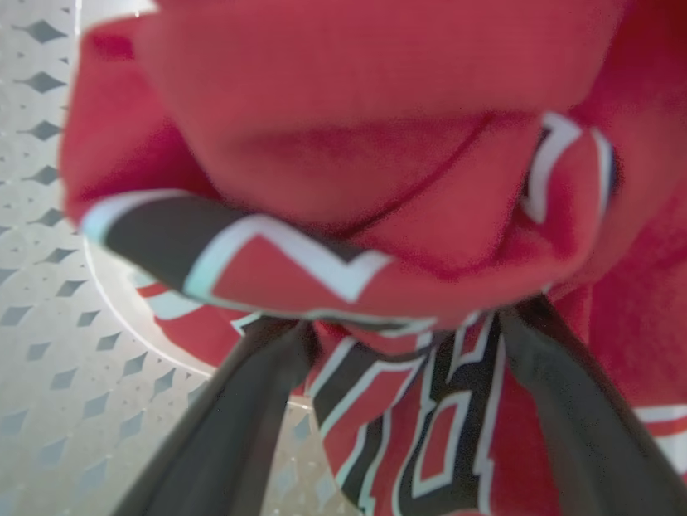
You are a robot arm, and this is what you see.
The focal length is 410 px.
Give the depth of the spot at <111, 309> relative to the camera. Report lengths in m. 0.132
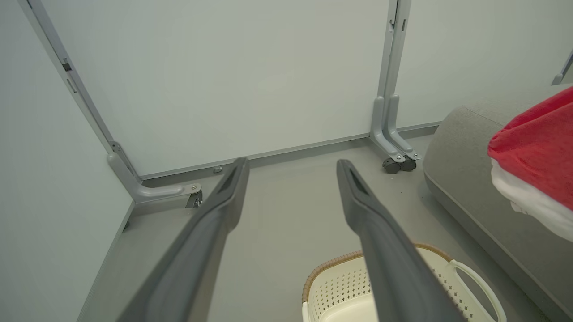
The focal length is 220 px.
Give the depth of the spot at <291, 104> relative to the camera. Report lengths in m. 0.788
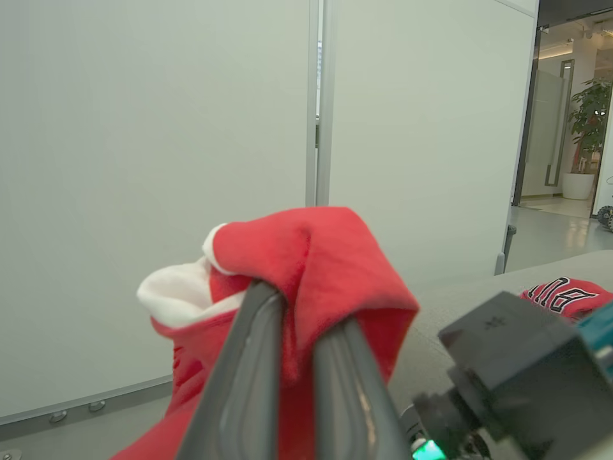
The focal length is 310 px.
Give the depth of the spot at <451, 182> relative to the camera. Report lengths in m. 1.201
